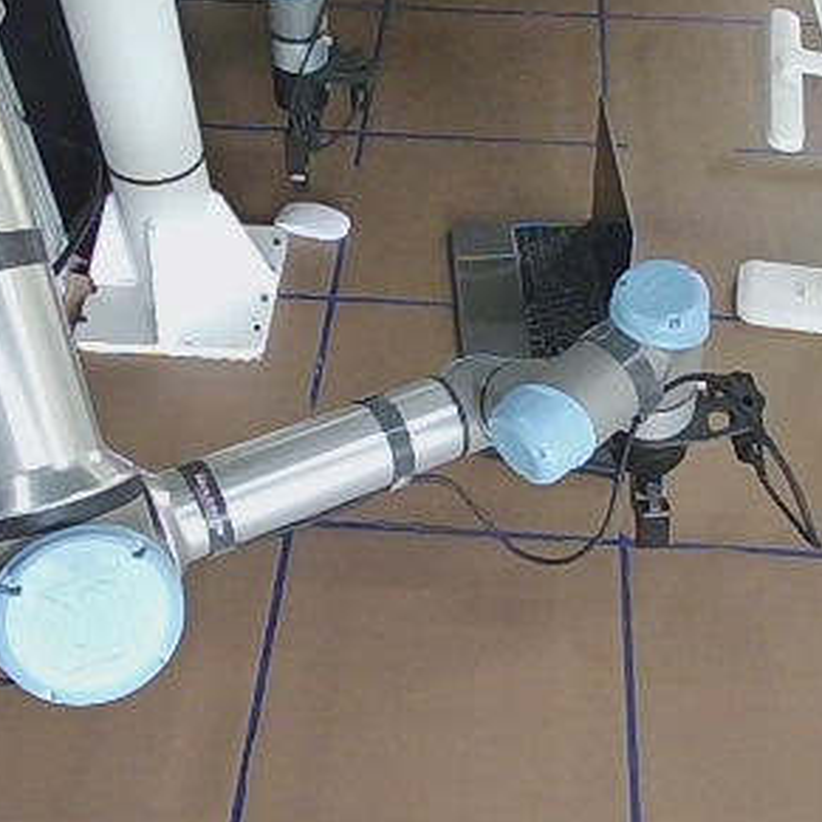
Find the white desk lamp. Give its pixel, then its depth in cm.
(775, 298), 145.1 cm
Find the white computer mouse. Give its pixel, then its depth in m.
(320, 221), 1.547 m
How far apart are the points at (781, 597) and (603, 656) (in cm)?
22.5
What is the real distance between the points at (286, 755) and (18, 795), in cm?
27.2
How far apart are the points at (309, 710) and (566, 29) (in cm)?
142.9
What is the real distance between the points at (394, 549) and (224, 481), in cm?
44.0
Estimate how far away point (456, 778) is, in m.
1.07
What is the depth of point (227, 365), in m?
1.40
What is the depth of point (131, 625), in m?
0.64
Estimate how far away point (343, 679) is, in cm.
113.0
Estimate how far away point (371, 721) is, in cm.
110.5
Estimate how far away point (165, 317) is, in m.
1.40
